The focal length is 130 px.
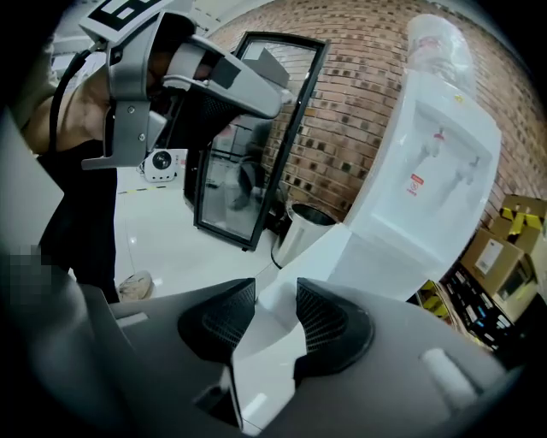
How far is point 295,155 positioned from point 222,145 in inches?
16.35

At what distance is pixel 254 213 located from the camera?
0.596 m

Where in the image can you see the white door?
(342,257)

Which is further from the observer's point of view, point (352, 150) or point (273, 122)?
point (352, 150)

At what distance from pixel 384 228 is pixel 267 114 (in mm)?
298

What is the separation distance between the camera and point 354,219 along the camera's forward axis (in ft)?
0.877

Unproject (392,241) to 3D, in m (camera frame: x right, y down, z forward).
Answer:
(0.253, 0.054, 0.219)

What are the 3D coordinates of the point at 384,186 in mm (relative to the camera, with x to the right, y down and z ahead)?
(228, -64, 219)

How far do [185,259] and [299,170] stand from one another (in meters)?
0.753

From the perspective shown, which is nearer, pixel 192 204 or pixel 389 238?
pixel 389 238

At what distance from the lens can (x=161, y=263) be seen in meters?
0.430

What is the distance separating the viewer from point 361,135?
50.6 cm

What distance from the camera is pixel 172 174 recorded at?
110.6cm

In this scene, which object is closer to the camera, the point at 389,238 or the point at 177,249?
the point at 389,238

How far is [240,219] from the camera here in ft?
2.131

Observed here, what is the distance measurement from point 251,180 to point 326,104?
0.595 metres

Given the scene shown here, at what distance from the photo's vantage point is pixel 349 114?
0.504m

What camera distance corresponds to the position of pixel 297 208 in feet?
2.142
